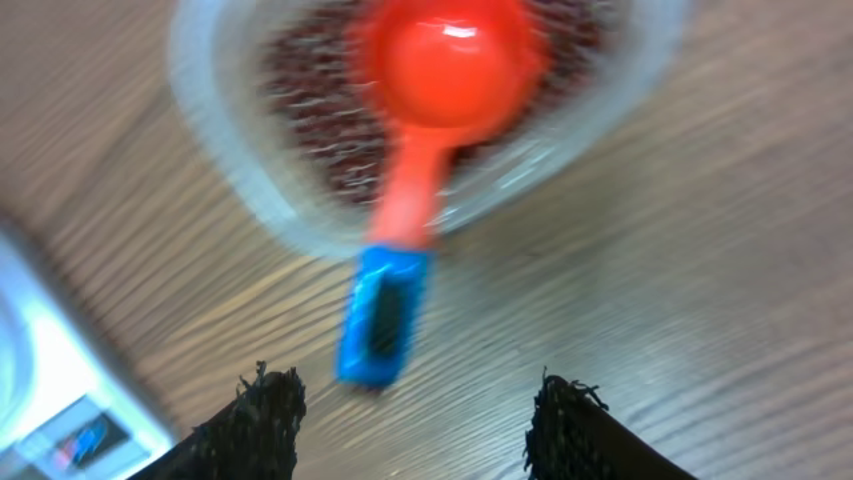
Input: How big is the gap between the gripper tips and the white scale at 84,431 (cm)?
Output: 28.6
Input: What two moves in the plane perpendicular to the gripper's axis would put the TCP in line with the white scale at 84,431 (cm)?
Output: left: 21.2, then down: 15.0
